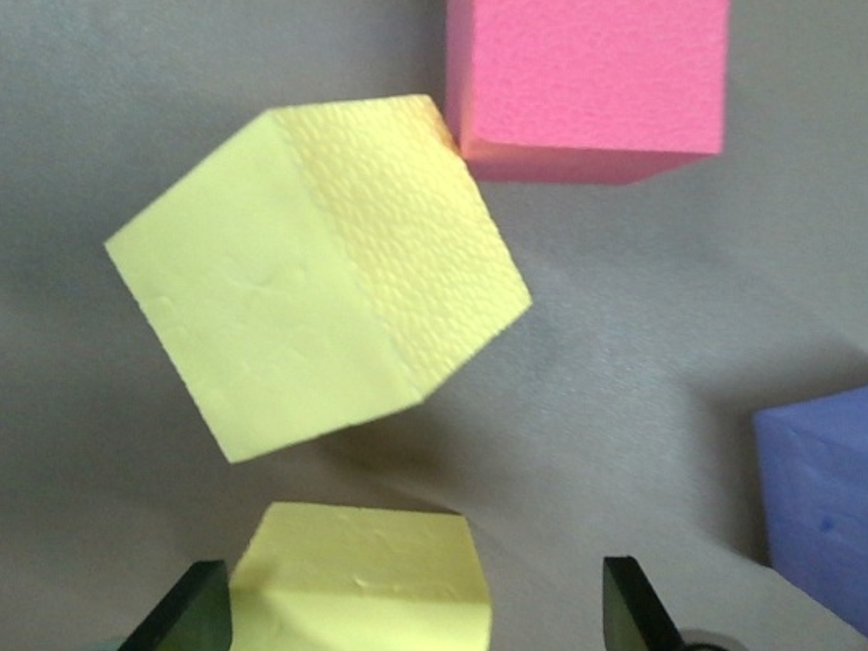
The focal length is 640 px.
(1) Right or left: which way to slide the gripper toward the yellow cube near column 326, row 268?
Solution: left
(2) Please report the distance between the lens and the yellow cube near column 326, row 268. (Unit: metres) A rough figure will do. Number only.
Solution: 0.12
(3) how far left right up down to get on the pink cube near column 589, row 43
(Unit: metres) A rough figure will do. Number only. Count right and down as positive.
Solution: (+0.04, -0.13)
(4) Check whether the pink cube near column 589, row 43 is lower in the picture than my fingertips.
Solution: no
